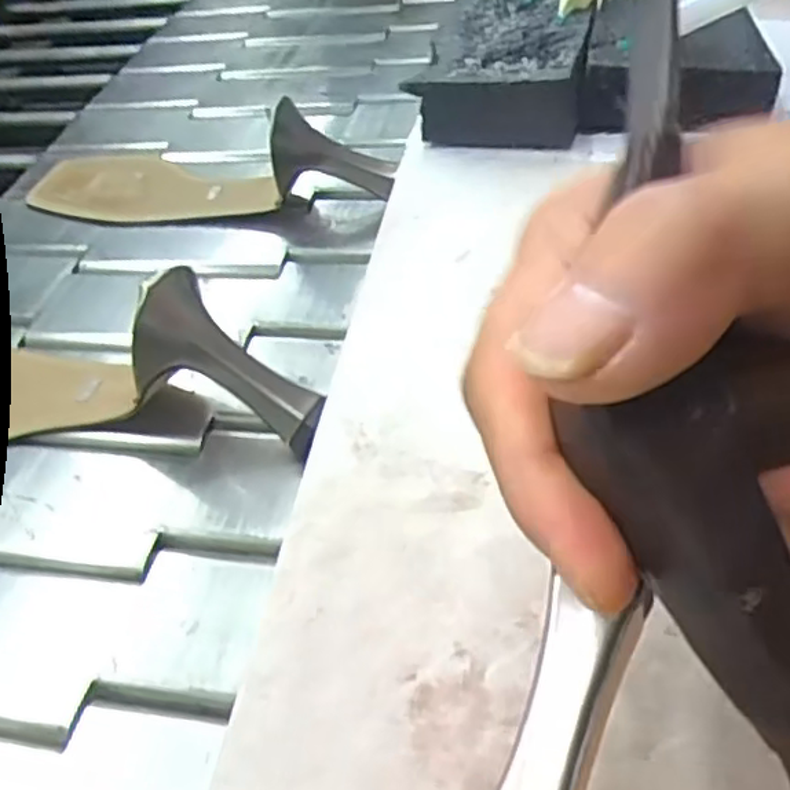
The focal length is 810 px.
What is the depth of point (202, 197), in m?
0.46
